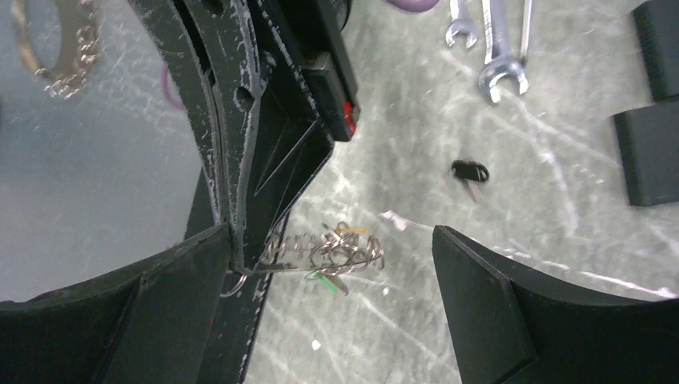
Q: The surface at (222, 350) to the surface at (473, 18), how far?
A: Roughly 0.488 m
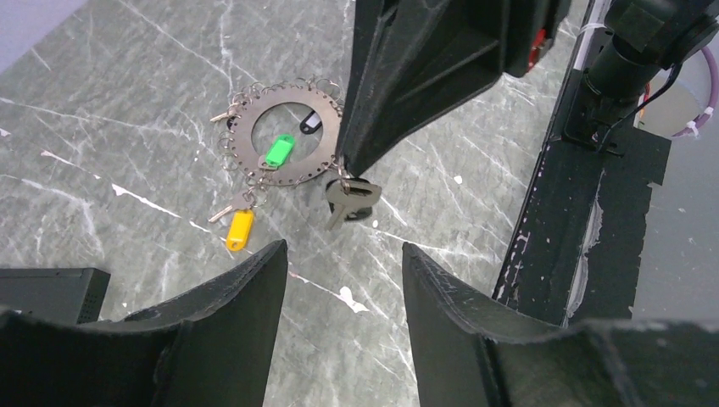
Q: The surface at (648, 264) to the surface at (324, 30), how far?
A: Roughly 0.480 m
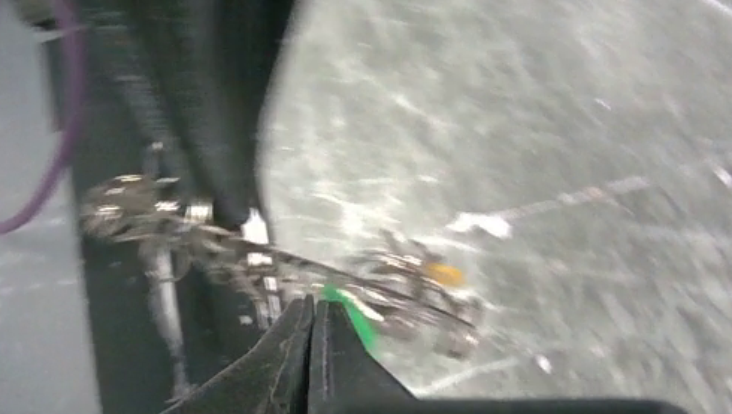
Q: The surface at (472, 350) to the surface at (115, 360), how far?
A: Roughly 0.208 m
